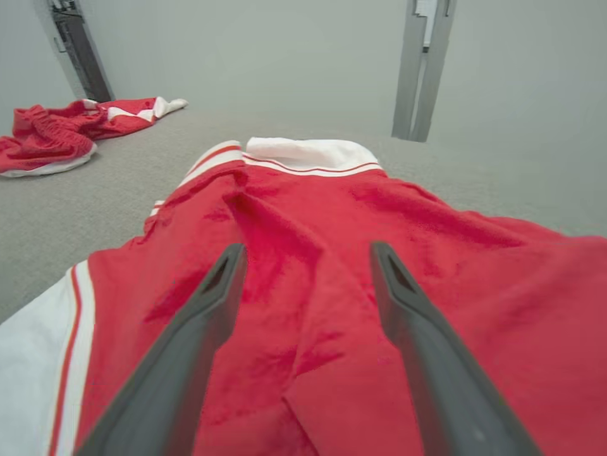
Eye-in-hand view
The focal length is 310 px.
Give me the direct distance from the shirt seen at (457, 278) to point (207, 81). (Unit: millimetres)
~849 millimetres
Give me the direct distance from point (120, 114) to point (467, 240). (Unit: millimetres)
~470 millimetres
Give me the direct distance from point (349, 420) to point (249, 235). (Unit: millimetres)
~141 millimetres
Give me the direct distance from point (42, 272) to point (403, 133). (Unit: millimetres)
~654 millimetres
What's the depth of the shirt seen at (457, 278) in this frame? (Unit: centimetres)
~18.4 centimetres
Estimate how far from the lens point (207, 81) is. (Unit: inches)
~32.6 inches
